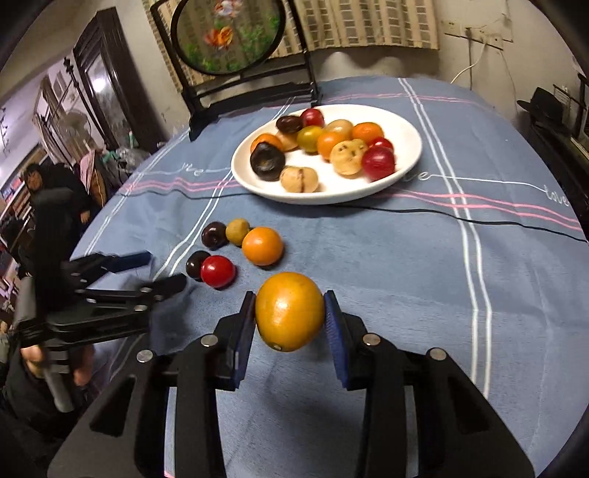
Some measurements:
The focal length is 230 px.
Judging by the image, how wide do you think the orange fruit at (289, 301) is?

1.3 inches

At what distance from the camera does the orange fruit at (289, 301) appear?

4.0 inches

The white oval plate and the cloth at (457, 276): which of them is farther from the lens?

the white oval plate

